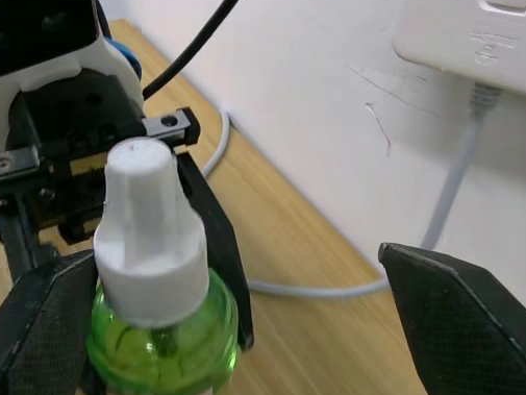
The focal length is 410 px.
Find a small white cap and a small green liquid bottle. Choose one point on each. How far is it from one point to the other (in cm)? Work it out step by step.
Small white cap: pixel (149, 241), depth: about 8.7 cm
Small green liquid bottle: pixel (168, 371), depth: about 10.4 cm
Difference across the image: about 3.5 cm
Depth difference = 10.4 - 8.7 = 1.7 cm
Total distance = sqrt(difference across the image^2 + depth difference^2) = sqrt(3.5^2 + 1.7^2) = 3.9 cm
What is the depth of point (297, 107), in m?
0.36
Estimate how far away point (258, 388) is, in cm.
27.4
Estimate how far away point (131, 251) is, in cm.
8.8
